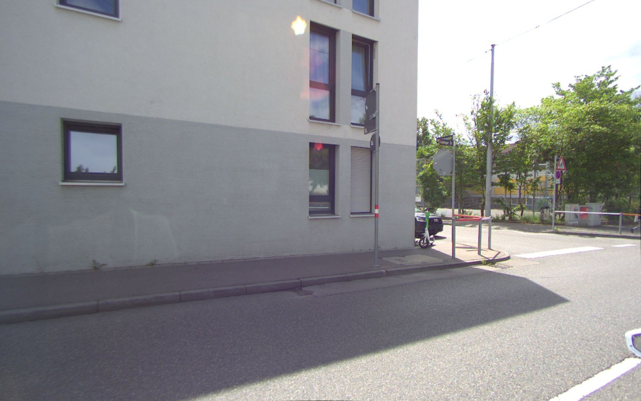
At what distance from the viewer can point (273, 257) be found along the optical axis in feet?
24.2

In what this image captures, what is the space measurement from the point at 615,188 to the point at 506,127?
55.2ft

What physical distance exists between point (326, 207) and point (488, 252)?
15.7 ft

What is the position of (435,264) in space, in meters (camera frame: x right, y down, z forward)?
(2.63, 1.38, 7.71)

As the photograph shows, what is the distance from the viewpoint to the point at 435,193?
24.8 meters

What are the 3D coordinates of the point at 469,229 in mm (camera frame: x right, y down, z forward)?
(7408, 1293, 16596)

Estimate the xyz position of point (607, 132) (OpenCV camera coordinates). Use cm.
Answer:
(1809, -429, 2093)

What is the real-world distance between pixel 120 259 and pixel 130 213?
2.73 feet

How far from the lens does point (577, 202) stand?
2407 centimetres

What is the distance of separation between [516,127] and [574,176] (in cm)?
542

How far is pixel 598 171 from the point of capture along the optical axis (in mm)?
21009

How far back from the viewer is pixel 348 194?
9014 millimetres

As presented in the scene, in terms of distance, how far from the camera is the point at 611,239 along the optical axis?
13.7 m

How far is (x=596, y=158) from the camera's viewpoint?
2191 centimetres

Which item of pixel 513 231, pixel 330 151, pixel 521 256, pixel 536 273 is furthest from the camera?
pixel 513 231

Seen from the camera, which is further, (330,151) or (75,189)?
(330,151)

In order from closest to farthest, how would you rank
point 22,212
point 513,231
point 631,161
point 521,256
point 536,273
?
point 22,212, point 536,273, point 521,256, point 513,231, point 631,161

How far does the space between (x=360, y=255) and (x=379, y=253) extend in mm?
610

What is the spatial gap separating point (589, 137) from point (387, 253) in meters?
25.6

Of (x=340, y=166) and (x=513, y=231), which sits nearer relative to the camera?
(x=340, y=166)

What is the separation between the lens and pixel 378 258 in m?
7.76

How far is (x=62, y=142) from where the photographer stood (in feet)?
19.2

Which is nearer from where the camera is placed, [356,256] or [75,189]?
[75,189]
